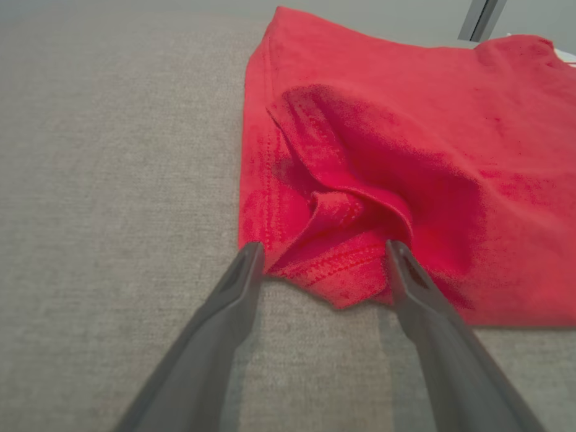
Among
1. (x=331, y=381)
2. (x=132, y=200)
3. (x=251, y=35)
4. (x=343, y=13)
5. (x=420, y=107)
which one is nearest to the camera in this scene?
(x=331, y=381)

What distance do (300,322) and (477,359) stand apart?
5.8 cm

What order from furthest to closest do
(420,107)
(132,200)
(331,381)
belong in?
(420,107) > (132,200) > (331,381)

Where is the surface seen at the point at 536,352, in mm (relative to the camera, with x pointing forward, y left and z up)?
(95, -89, -49)

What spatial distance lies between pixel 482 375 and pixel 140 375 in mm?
94

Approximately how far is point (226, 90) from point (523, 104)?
0.636 feet

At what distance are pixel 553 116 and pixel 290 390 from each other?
0.228m

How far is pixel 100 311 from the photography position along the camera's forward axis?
0.106 metres

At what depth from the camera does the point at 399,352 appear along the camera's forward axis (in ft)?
0.315

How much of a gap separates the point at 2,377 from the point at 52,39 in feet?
0.858

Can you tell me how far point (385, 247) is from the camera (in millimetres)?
100

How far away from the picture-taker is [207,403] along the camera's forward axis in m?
0.065

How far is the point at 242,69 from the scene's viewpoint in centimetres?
21.4

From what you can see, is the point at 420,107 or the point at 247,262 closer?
the point at 247,262

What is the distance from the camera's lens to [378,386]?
3.57 inches

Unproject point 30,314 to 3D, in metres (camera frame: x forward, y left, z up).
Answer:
(0.106, 0.084, -0.032)

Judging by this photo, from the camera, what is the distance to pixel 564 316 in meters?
0.097

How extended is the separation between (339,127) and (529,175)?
9.9 centimetres

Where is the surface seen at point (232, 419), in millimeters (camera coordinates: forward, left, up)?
(87, 16, -59)

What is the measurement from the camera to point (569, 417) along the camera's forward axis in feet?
0.271

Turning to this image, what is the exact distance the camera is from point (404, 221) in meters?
0.107

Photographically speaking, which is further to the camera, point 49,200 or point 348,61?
point 348,61
